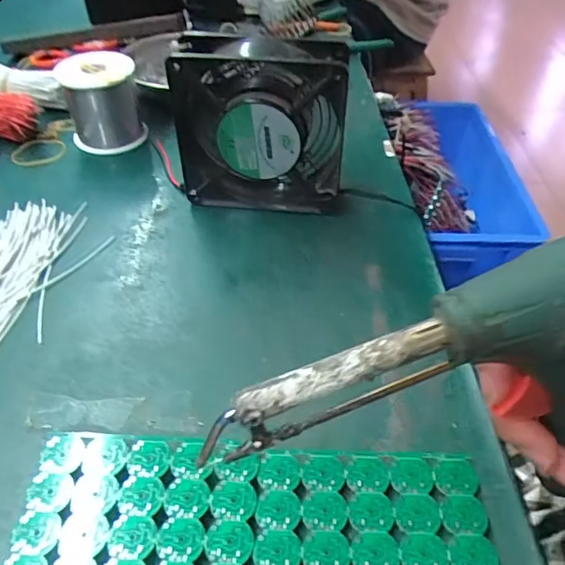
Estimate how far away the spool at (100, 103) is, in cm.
46.4
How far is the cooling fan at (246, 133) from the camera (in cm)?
38.4
